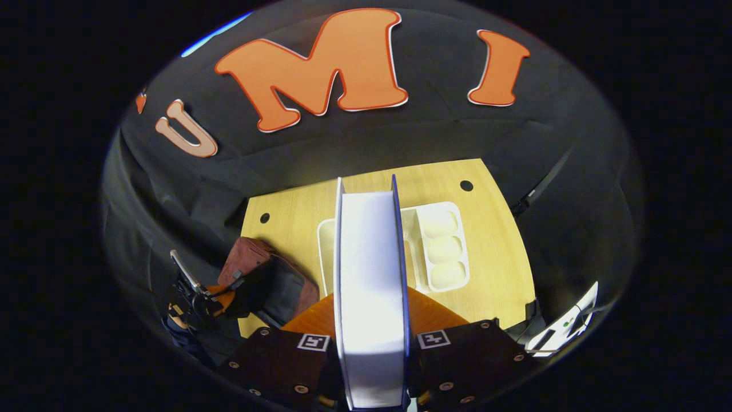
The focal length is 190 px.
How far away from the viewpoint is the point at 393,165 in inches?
25.84

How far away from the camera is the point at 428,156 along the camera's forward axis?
2.023ft

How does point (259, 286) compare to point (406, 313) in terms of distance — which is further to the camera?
point (259, 286)

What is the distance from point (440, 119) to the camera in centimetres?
39.0

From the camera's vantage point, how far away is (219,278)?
460 millimetres

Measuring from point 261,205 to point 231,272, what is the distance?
1.266 feet

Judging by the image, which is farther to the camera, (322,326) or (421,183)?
(421,183)

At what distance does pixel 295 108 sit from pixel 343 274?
0.390 m

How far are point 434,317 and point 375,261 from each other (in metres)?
0.055

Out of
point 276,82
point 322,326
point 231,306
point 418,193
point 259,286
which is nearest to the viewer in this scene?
point 322,326

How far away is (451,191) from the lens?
62.5 cm

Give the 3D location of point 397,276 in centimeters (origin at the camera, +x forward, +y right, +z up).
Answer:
(10.1, 1.8, -4.3)

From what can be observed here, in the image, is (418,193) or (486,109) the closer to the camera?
(486,109)

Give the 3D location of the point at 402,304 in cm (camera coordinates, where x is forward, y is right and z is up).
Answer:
(9.1, 2.0, -6.0)

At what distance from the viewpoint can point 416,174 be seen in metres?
0.690

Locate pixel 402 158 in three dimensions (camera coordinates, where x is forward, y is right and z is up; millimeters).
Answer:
(617, 125, 209)

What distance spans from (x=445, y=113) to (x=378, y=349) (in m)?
0.500

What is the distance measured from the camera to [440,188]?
641 mm

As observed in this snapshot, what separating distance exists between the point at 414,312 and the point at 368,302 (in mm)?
31

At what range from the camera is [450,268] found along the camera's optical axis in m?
0.369

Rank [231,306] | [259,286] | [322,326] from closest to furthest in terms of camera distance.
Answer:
[322,326] < [231,306] < [259,286]

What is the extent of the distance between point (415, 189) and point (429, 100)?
0.384m

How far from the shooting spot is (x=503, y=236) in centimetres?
50.0
